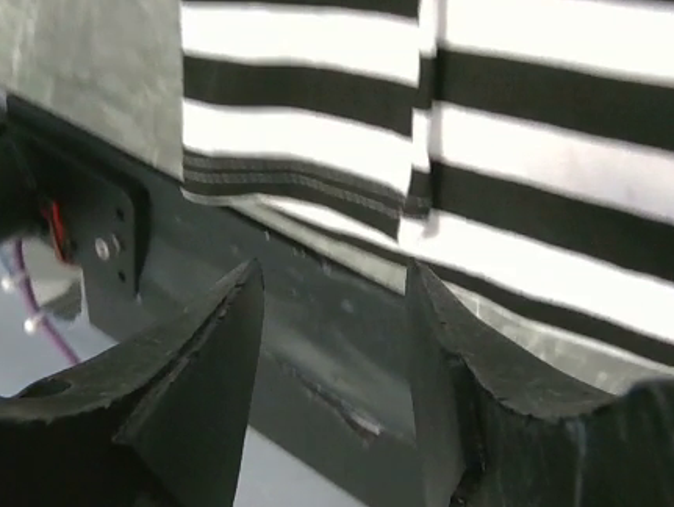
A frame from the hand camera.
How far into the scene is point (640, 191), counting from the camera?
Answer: roughly 17.5 cm
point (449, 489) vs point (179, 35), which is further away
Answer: point (179, 35)
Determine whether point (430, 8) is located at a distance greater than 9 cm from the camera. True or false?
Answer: true
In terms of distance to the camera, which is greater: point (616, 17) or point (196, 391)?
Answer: point (616, 17)
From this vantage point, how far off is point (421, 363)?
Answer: roughly 11.5 cm
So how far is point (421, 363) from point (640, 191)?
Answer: roughly 10.2 cm
